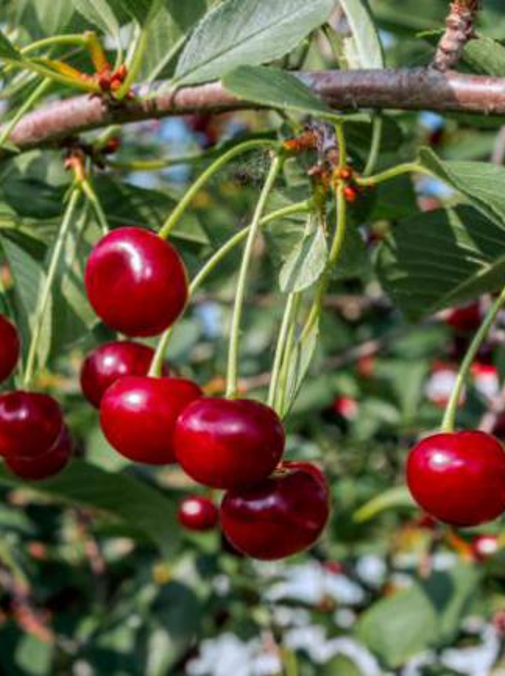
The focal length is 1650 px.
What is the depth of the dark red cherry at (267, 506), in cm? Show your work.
Edge pixels: (218, 511), (330, 511)
True span: about 2.2 cm
Span in pixels = 330 - 218 = 112 px
Depth = focal length * true span / span in pixels = 1650 * 2.2 / 112 = 32.4 cm
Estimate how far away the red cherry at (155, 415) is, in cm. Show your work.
Edge pixels: (102, 397), (201, 397)
True span: about 2.0 cm
Span in pixels = 201 - 102 = 99 px
Depth = focal length * true span / span in pixels = 1650 * 2.0 / 99 = 33.3 cm
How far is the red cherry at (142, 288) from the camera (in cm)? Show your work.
Edge pixels: (134, 226), (134, 338)
True span: about 2.3 cm
Span in pixels = 338 - 226 = 112 px
Depth = focal length * true span / span in pixels = 1650 * 2.3 / 112 = 33.9 cm
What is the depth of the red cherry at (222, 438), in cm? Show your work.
Edge pixels: (172, 444), (284, 444)
True span: about 2.2 cm
Span in pixels = 284 - 172 = 112 px
Depth = focal length * true span / span in pixels = 1650 * 2.2 / 112 = 32.4 cm
